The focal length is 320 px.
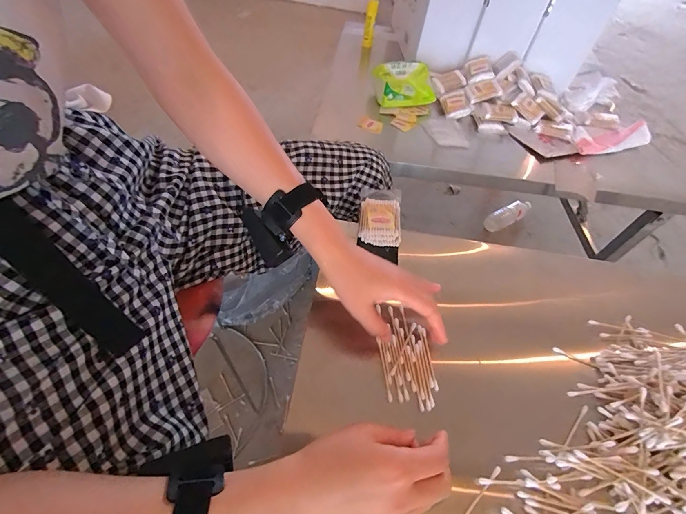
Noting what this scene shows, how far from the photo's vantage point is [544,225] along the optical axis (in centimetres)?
132.8

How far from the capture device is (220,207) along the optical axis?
17.20 inches

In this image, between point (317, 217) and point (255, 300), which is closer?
point (317, 217)

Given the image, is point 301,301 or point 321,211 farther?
point 301,301

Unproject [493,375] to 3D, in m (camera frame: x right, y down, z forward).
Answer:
(0.682, 0.540, 1.473)

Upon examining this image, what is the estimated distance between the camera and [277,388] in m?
0.807

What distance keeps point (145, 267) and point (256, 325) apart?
0.575m

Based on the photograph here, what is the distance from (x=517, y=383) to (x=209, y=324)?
145.3 cm

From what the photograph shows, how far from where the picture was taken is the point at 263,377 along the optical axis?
2.690 ft

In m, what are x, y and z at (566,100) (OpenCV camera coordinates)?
(0.570, -0.401, 0.829)

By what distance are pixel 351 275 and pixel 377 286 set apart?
2.9 cm

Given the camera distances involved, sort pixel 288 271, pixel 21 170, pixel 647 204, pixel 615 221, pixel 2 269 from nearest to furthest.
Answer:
pixel 21 170, pixel 2 269, pixel 647 204, pixel 288 271, pixel 615 221

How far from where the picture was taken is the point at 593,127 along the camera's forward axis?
0.761 metres

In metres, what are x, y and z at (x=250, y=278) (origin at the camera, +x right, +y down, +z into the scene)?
(-0.230, 0.052, 0.810)

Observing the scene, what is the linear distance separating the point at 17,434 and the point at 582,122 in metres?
1.069

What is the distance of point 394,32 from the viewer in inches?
43.18

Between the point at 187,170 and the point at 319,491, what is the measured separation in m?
0.397

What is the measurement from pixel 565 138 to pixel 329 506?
82.3 centimetres

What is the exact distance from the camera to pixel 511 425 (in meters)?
1.319

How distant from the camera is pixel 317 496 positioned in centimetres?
23.6

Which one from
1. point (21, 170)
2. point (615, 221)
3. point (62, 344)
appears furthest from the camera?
point (615, 221)

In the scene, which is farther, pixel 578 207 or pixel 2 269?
pixel 578 207

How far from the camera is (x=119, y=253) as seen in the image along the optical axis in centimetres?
32.4
